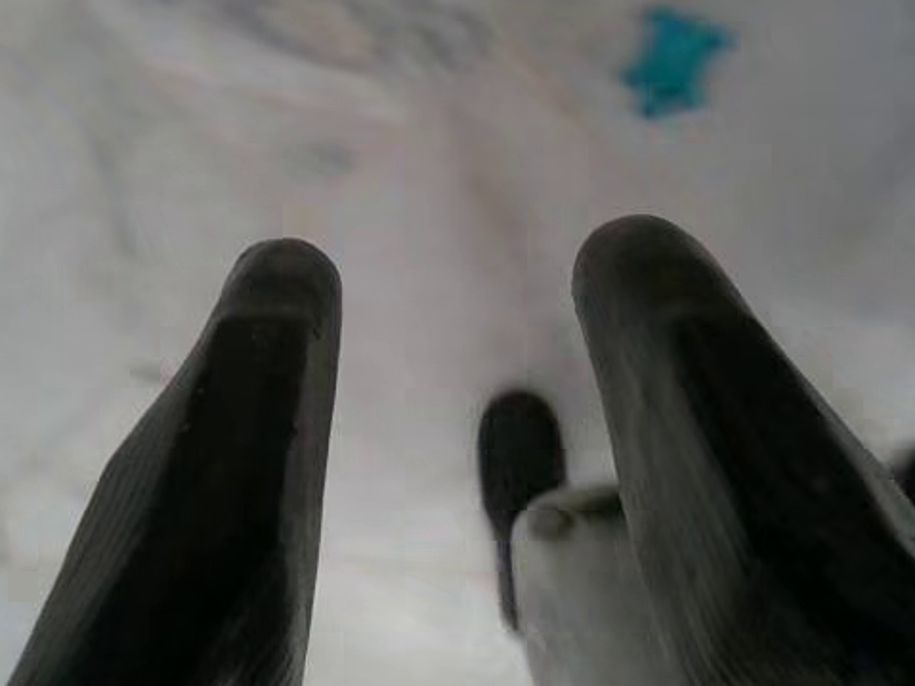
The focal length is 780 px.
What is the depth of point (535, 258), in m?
0.634
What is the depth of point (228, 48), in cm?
70.0
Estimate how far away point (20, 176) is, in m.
0.745
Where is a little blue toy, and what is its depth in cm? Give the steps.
Position in the image: (665, 77)
Edges: (654, 118), (694, 17)
Apparent size = √((694 - 654)² + (118 - 17)²) = 109 px
Real size ≈ 8.9 cm
Distance from the camera = focal length · real size / apparent size = 780 · 8.9 / 109 = 63.7 cm
